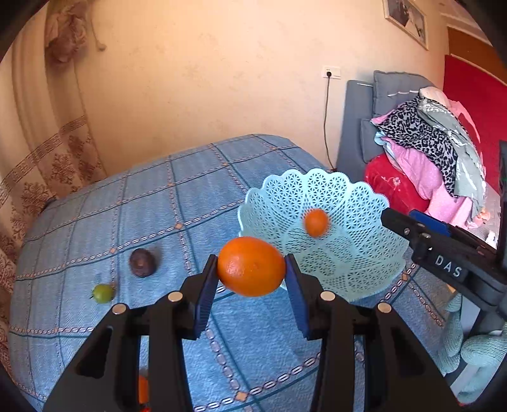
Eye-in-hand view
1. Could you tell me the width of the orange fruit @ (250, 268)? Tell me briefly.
4.0 cm wide.
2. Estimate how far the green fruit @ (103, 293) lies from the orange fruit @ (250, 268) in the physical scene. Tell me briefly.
About 23.2 cm.
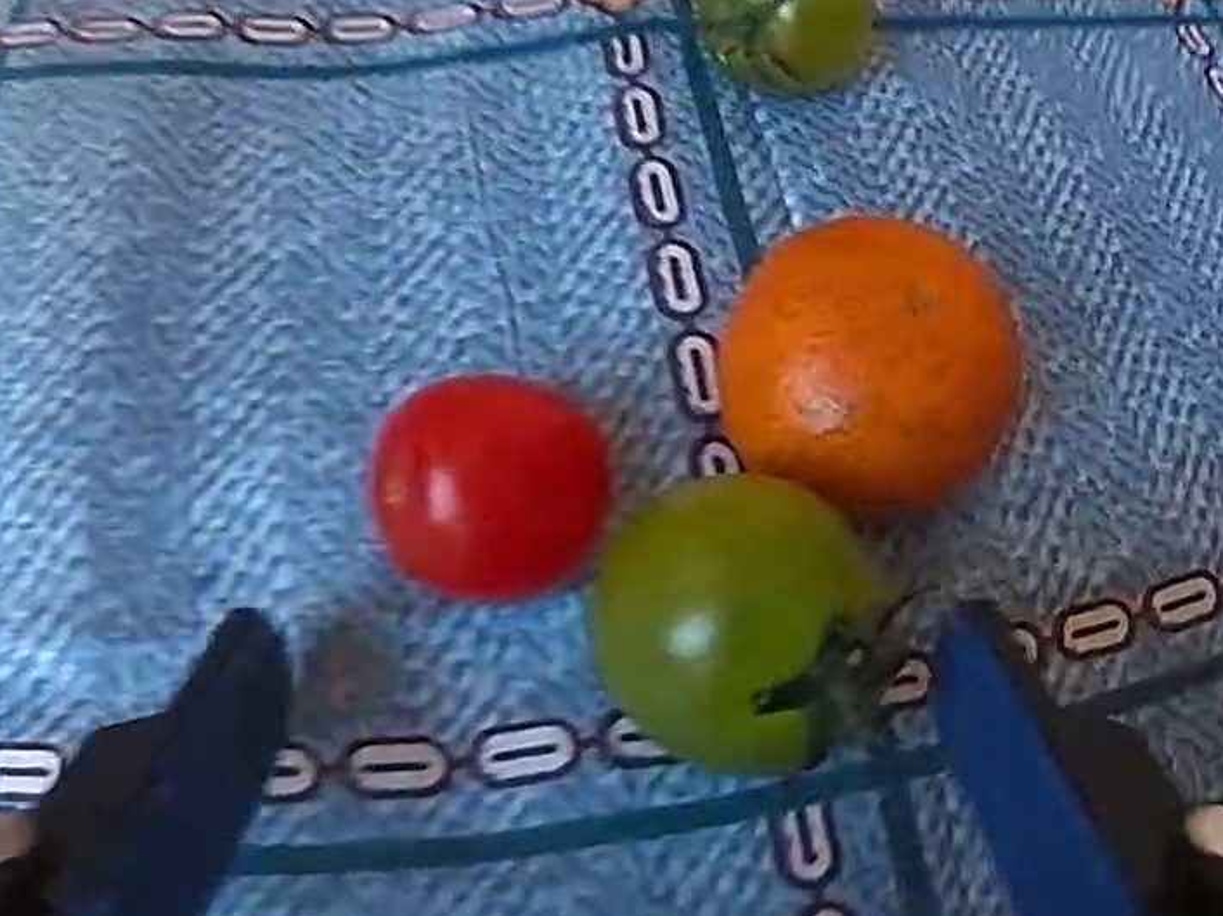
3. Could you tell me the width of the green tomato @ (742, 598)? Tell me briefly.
3.0 cm wide.
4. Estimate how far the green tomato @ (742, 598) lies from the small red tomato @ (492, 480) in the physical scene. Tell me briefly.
About 3.2 cm.
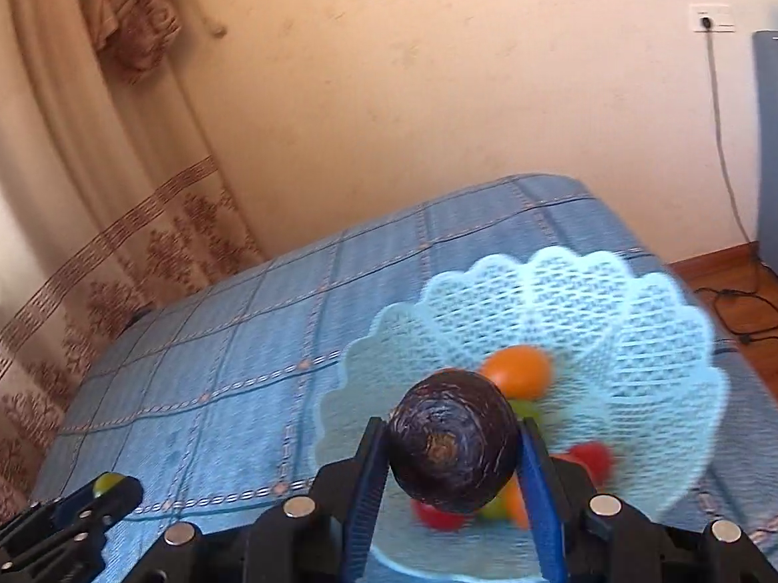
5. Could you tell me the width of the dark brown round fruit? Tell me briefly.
3.8 cm wide.
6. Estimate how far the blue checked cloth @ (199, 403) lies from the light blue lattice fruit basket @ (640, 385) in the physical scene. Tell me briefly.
About 40.1 cm.
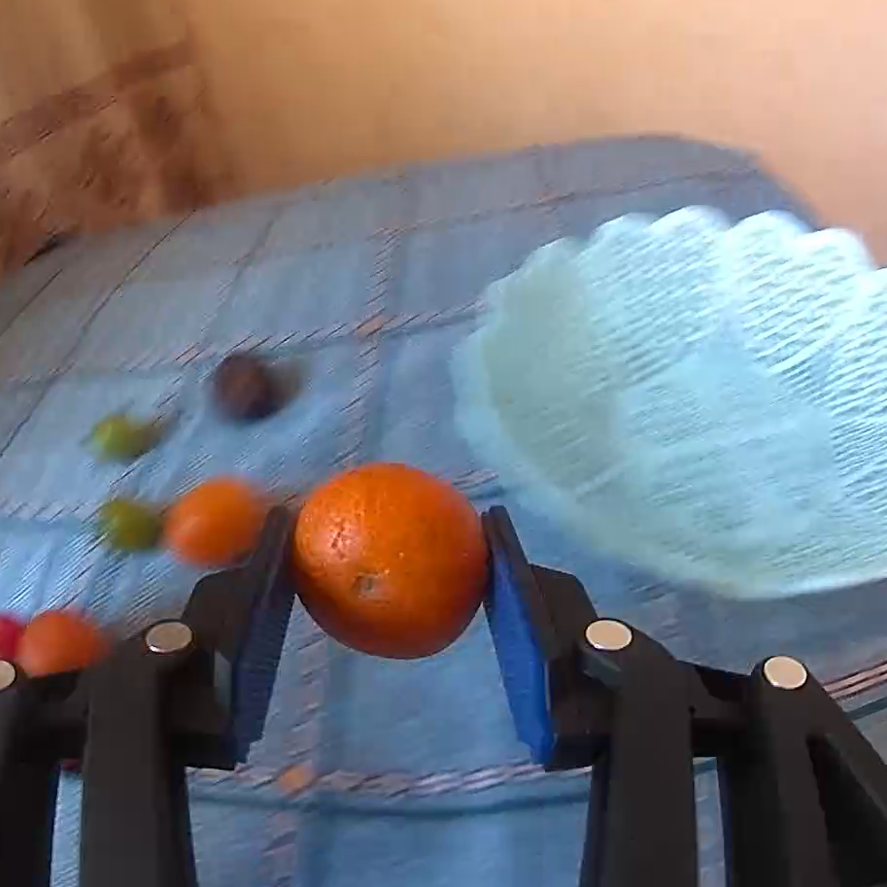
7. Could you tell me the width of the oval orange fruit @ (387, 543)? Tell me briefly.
3.4 cm wide.
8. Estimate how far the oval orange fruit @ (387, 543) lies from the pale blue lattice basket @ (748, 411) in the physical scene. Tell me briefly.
About 20.5 cm.
